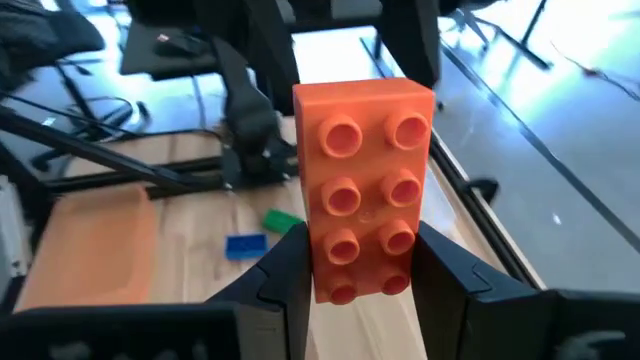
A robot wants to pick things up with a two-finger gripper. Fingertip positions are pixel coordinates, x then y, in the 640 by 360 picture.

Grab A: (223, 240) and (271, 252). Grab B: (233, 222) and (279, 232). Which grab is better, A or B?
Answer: A

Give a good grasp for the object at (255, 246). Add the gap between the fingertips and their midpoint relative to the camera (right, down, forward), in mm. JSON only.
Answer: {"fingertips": [[243, 270], [248, 229]], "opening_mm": 74, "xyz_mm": [-130, 110, 524]}

